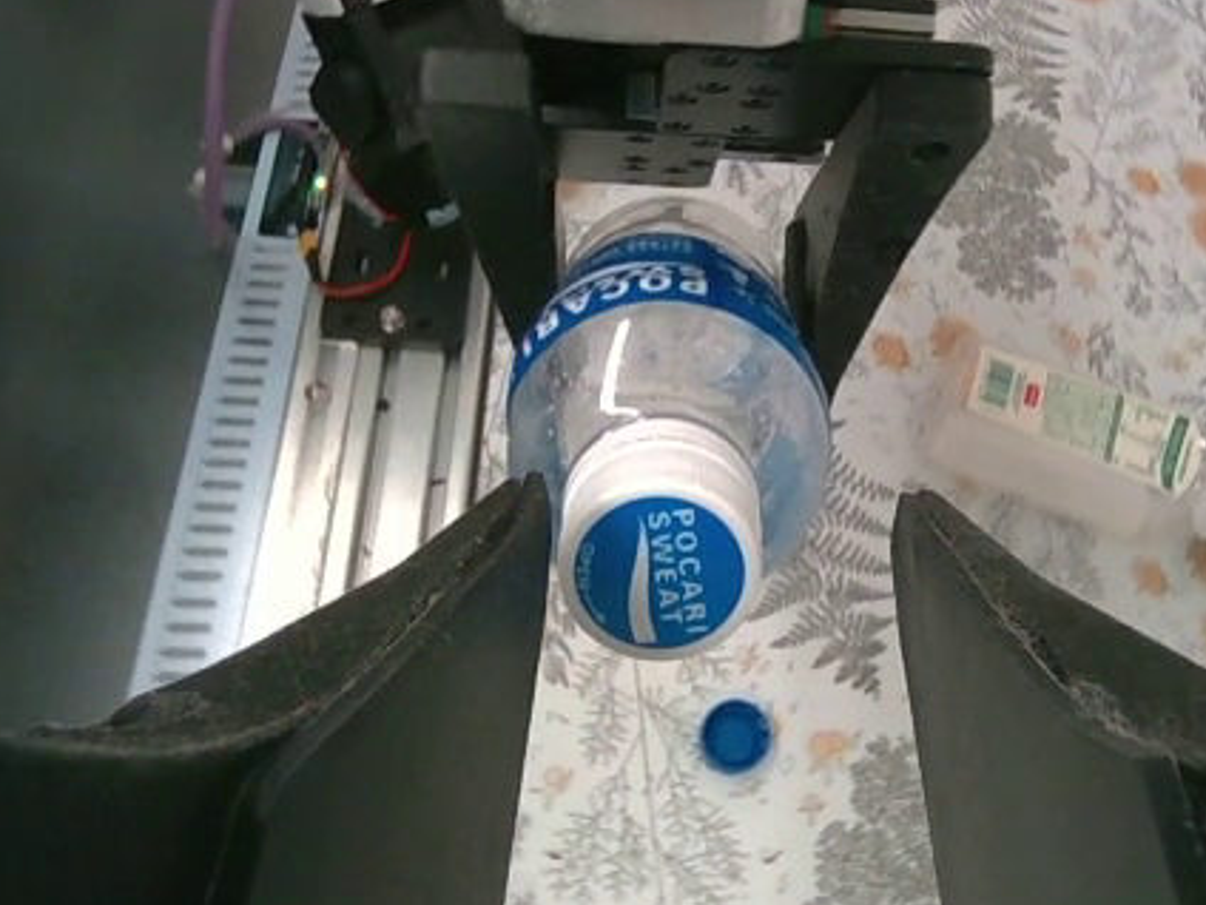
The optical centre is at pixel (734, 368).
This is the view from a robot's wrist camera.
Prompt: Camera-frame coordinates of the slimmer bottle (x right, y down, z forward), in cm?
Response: [17.3, 3.2, 52.9]

